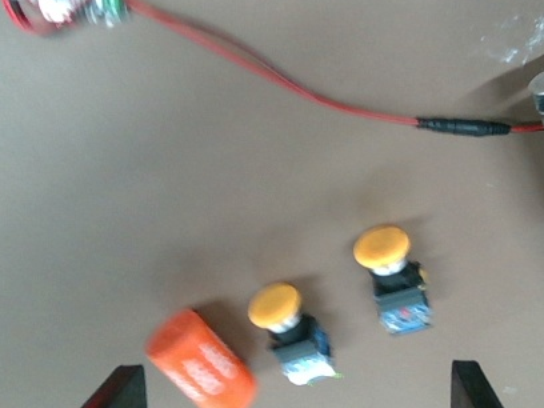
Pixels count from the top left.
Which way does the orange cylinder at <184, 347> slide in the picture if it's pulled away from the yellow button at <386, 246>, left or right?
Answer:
Left.
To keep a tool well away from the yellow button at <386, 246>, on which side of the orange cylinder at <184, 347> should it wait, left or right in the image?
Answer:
Left.
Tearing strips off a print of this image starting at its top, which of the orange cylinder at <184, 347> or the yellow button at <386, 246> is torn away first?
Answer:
The yellow button.
